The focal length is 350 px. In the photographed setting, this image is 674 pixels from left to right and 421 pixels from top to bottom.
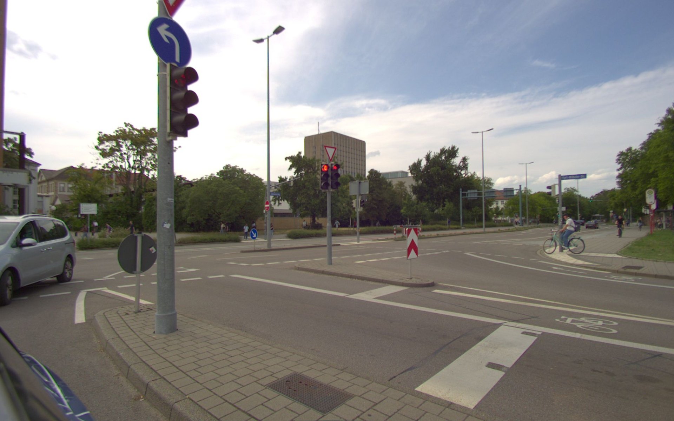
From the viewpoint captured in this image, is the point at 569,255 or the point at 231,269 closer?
the point at 231,269

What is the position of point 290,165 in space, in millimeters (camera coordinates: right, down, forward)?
(-6588, -6738, 55362)

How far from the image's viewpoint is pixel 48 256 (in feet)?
26.7

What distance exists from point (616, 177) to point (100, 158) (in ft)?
266

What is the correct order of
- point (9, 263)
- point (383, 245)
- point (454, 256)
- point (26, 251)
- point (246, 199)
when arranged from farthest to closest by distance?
point (246, 199) > point (383, 245) > point (454, 256) > point (26, 251) > point (9, 263)

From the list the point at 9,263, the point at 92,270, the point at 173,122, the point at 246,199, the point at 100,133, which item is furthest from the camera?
the point at 100,133

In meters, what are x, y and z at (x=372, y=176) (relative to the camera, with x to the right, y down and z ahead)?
(7.98, -6.23, 68.01)

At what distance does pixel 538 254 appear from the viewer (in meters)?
15.5

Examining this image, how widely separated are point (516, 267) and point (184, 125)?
11627mm

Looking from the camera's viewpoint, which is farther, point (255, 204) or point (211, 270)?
point (255, 204)

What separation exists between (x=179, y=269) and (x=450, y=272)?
8564mm

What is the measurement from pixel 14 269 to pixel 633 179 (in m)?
69.4

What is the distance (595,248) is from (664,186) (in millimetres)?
40601

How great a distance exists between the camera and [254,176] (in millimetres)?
42922

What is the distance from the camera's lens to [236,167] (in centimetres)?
4399

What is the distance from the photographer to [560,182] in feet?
52.9

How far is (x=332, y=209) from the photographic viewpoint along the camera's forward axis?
50074 millimetres

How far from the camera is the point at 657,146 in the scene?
166 ft

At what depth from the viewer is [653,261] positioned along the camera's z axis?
12.7 m

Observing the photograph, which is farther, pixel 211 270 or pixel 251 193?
pixel 251 193

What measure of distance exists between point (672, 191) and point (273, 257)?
182ft

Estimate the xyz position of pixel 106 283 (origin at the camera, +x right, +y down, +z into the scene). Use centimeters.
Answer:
(-557, 178, 868)

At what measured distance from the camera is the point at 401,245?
22909 mm
